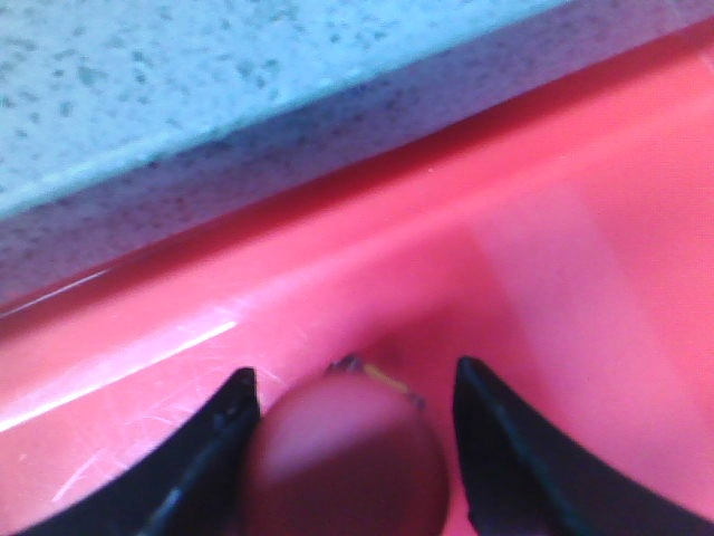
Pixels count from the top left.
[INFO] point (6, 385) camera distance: 17cm
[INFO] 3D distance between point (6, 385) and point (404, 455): 14cm
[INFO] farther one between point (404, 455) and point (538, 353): point (538, 353)
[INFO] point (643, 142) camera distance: 19cm
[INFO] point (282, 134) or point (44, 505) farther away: point (44, 505)
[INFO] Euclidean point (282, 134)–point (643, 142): 14cm
